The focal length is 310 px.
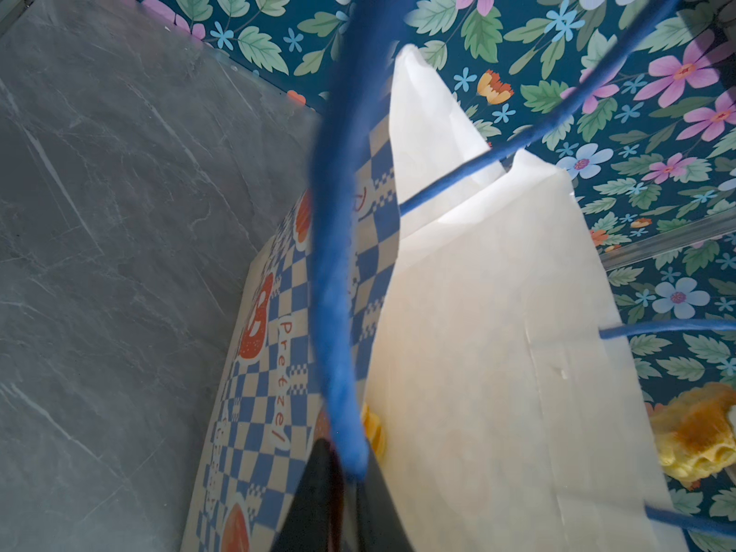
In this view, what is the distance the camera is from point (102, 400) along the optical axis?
9.36 inches

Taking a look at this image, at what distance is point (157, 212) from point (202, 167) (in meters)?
0.079

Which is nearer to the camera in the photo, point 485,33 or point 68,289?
point 68,289

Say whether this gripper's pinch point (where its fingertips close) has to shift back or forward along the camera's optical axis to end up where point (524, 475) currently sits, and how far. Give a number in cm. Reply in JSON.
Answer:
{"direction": "forward", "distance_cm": 8.2}

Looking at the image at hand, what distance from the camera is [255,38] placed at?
43.0cm

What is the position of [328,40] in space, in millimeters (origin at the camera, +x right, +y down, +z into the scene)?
(-57, -312, 433)

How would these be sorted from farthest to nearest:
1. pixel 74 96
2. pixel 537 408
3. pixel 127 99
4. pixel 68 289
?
pixel 127 99, pixel 74 96, pixel 68 289, pixel 537 408

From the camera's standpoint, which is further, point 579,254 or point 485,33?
point 485,33

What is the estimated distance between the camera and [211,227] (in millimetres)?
338

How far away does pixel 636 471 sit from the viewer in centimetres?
14.4

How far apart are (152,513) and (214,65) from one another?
0.493 metres

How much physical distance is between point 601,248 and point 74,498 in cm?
106.4

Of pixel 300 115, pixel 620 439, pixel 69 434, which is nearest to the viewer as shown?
pixel 620 439

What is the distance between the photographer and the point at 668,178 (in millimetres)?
631

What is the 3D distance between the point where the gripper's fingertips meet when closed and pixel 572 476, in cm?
13.4

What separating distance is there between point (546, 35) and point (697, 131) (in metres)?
0.331

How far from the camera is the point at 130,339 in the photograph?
0.859ft

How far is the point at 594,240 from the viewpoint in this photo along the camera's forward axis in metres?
0.814

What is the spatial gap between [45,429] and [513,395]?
0.335 m

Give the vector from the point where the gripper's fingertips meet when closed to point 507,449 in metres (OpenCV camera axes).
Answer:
(0.089, 0.044, 0.093)

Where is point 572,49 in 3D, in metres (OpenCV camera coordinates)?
(0.278, -0.290, 0.441)

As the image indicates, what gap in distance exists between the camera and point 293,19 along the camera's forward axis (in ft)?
1.347

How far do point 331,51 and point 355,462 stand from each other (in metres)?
0.511

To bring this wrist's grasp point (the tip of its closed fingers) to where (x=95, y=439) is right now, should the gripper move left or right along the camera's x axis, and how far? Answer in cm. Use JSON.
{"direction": "left", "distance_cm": 21.0}

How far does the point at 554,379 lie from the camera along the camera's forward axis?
0.177 metres

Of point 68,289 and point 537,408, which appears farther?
point 68,289

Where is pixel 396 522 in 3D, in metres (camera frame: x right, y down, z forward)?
(0.006, 0.047, 0.063)
